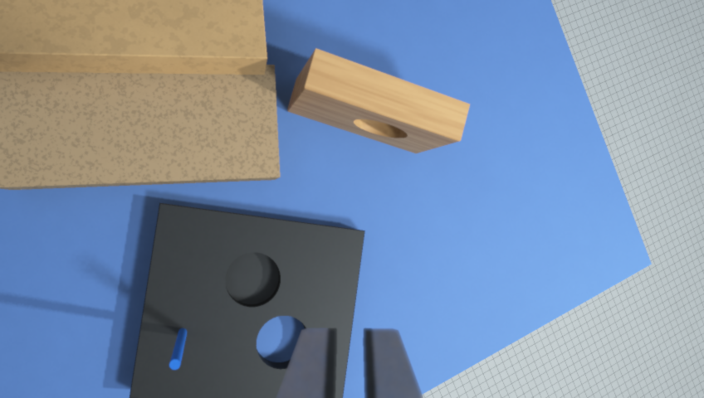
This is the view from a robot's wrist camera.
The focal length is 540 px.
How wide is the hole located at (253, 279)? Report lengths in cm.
3 cm.
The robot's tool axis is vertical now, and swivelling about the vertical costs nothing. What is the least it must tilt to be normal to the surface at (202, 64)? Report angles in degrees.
76 deg.
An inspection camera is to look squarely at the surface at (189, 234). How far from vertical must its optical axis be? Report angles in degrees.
0 deg.
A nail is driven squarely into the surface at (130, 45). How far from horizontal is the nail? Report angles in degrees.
76 deg.
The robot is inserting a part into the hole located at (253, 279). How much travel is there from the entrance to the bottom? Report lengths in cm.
1 cm.
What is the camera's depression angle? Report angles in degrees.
75 deg.
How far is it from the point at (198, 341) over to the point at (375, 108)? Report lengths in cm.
15 cm.
